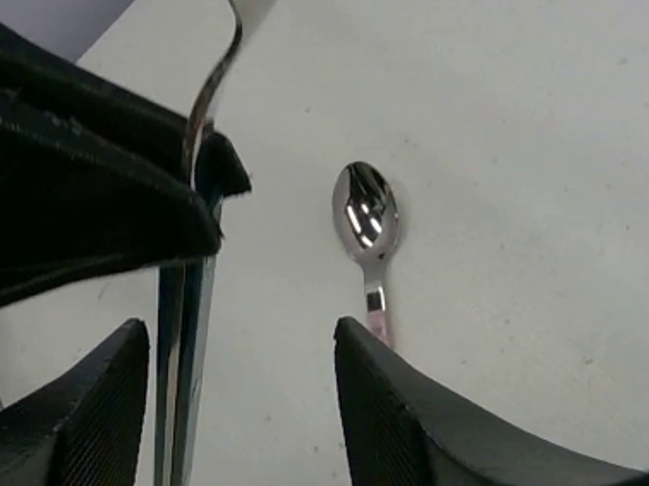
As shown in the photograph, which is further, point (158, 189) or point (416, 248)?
point (416, 248)

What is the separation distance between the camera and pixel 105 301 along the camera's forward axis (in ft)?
1.637

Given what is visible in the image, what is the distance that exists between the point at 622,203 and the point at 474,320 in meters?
0.098

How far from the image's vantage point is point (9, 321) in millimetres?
535

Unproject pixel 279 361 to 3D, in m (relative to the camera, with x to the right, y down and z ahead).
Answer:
(-0.029, 0.073, 0.417)

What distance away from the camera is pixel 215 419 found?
0.416 metres

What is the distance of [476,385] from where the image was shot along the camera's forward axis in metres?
0.363

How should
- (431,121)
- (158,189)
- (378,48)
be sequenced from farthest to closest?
(378,48), (431,121), (158,189)

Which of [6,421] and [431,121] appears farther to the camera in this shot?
[431,121]

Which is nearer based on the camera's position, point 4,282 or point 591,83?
point 4,282

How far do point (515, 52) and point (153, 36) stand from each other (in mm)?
341

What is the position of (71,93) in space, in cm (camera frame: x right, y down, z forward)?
(-4.3, -2.5, 11.0)

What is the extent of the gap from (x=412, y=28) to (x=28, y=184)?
427mm

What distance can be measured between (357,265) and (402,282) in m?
0.033

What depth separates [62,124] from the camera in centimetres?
10.5

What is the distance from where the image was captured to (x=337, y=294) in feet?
1.380

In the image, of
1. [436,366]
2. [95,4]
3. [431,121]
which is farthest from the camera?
[95,4]

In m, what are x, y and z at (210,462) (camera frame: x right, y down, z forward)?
(-0.069, 0.133, 0.405)

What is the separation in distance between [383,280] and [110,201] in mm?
315

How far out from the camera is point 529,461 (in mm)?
73

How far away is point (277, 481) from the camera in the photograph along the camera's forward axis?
383 millimetres

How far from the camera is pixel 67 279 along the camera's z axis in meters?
0.117

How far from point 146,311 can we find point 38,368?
0.104 metres
